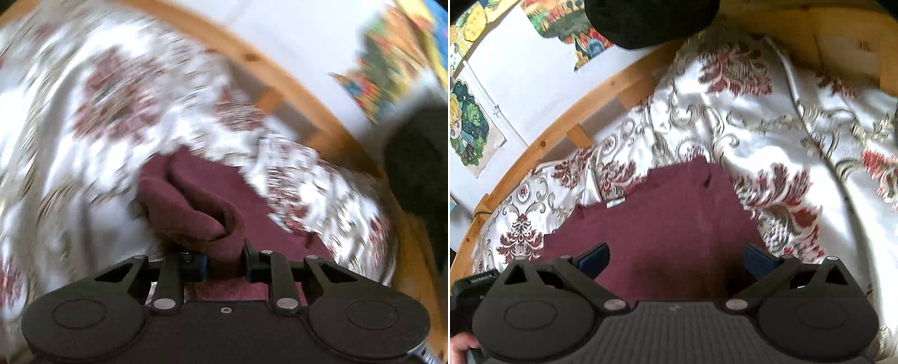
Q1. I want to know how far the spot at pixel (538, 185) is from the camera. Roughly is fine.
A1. 543 millimetres

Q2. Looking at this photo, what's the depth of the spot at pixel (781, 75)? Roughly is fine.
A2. 303 millimetres

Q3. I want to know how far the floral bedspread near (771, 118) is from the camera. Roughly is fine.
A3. 293 millimetres

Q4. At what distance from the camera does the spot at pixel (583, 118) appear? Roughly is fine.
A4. 539 millimetres

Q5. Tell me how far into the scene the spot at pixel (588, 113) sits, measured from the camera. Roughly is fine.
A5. 535 millimetres

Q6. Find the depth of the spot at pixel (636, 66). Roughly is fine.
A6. 494 millimetres

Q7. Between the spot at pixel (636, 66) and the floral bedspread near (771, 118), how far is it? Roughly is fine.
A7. 403 millimetres

